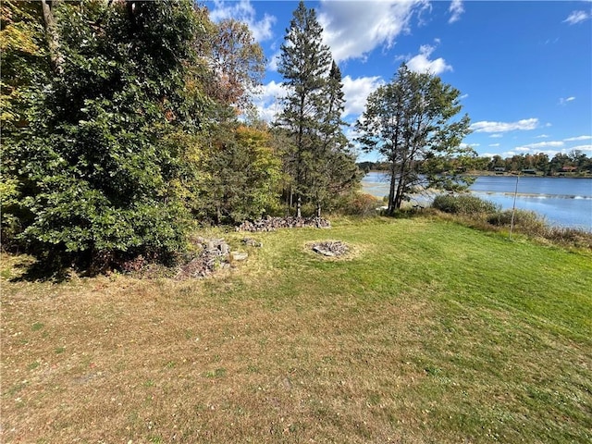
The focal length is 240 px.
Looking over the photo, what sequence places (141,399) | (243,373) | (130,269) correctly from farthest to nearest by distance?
1. (130,269)
2. (243,373)
3. (141,399)

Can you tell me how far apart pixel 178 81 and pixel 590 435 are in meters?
8.54

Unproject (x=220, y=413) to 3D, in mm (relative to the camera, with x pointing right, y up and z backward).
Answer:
(-840, -2138, -2695)

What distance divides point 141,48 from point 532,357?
360 inches

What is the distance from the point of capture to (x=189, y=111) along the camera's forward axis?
5.97 metres

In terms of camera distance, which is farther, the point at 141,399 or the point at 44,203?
the point at 44,203

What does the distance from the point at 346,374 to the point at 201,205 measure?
344 inches

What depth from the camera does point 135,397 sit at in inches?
110

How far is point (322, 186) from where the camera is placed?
12797 millimetres

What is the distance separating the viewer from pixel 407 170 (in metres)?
15.9

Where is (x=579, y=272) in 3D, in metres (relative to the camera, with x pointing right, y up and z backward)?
(8.85, -1.57, -7.55)

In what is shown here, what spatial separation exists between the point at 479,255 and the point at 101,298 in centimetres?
1123

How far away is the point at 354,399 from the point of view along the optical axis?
119 inches

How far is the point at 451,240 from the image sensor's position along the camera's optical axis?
34.6 feet

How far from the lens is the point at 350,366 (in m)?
3.55

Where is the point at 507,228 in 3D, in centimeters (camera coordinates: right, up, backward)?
(1067, -35, -1222)

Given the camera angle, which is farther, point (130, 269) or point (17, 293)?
point (130, 269)

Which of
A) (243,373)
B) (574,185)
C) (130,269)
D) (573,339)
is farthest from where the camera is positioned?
(574,185)

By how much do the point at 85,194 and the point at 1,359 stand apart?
270cm

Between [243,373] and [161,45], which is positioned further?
[161,45]

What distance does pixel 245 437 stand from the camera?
2.46 metres

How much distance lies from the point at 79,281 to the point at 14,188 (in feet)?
7.86

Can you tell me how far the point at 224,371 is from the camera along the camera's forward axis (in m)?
3.31
